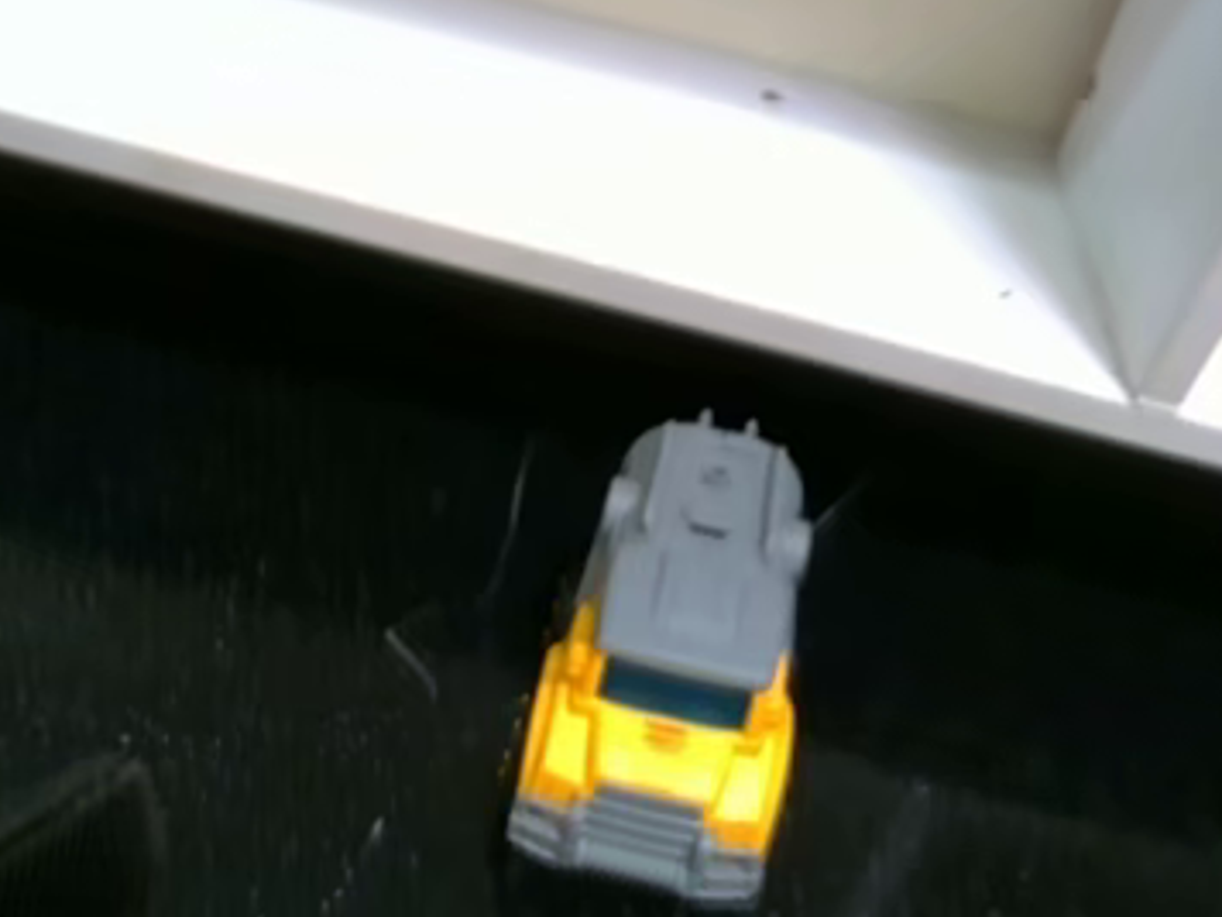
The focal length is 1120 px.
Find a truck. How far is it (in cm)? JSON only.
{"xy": [660, 726], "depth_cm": 23.8}
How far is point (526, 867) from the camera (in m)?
0.258
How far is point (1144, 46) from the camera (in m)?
0.361
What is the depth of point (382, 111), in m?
0.342
